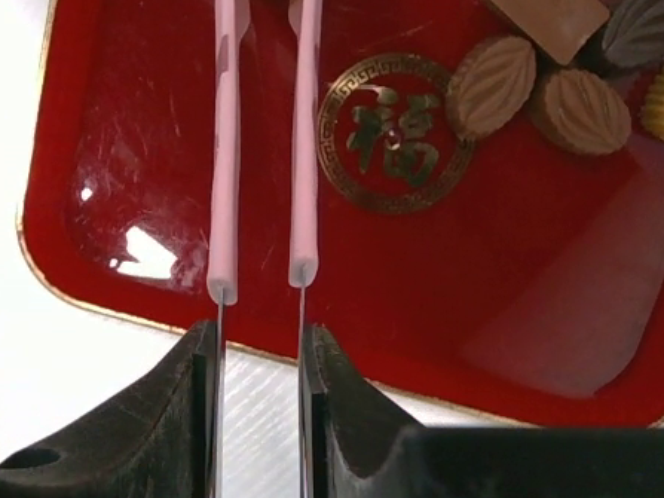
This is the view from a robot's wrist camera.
the spot at (645, 232) distance to camera: 23.6 cm
3D dist the spot at (226, 180) to the spot at (652, 36): 14.5 cm
the spot at (657, 335) ↔ the spot at (489, 253) distance: 6.8 cm
the spot at (580, 119) observed depth: 21.2 cm
viewer distance to the spot at (489, 253): 23.8 cm
